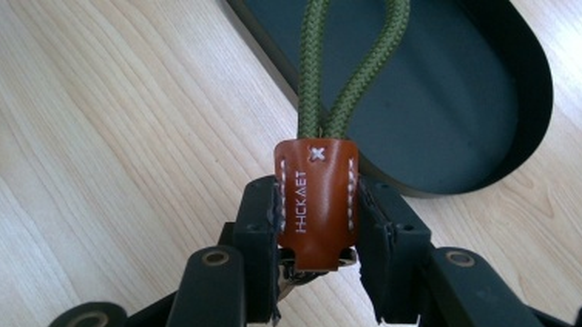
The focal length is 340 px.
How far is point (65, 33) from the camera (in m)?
0.238
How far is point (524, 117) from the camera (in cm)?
24.4
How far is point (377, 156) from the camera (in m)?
0.238
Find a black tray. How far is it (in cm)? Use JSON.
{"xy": [448, 127], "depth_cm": 24.5}
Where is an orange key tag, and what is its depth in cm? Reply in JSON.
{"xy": [317, 175], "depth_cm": 9.1}
